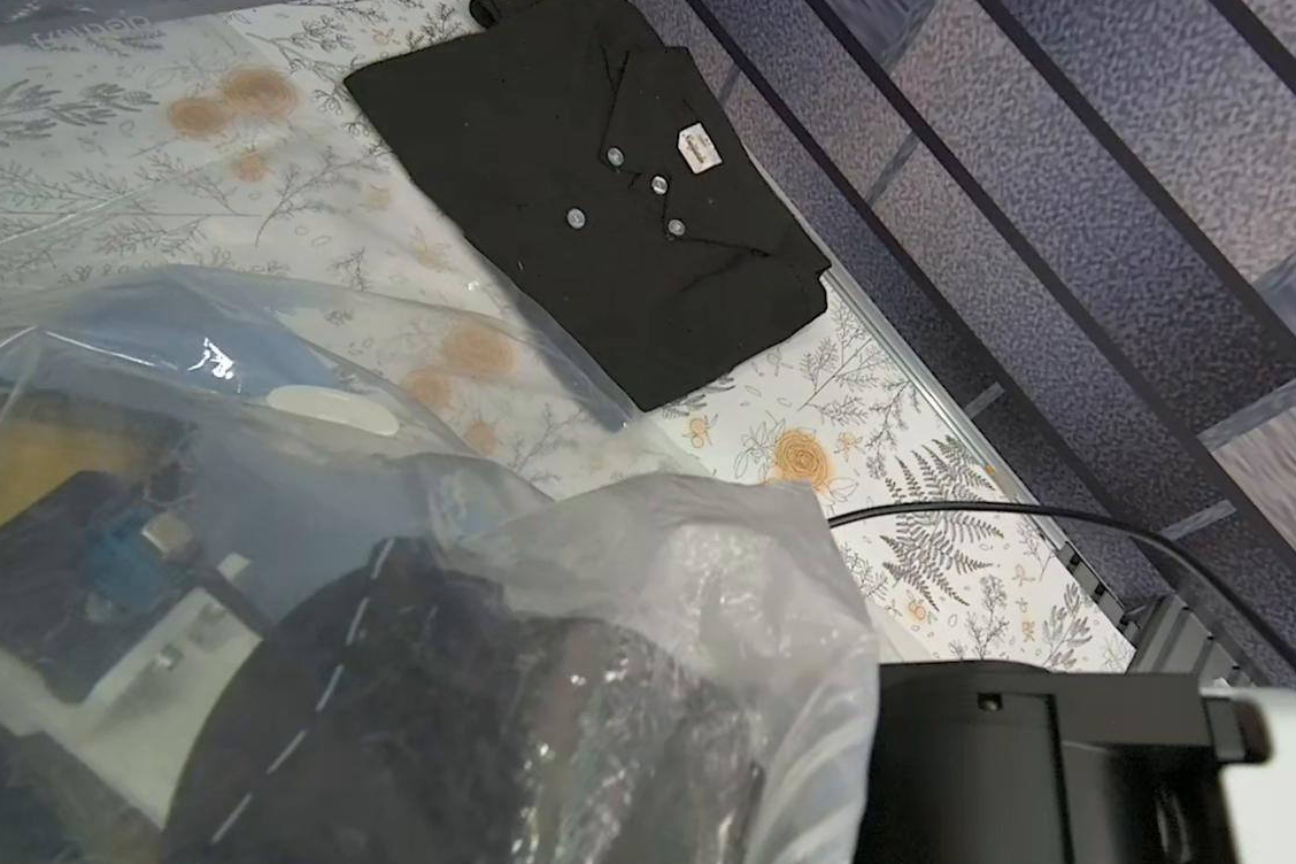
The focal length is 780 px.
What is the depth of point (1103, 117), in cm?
51.0
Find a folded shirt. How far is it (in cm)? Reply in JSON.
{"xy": [607, 189], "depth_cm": 53.9}
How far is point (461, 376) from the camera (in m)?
0.45
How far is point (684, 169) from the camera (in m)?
0.57
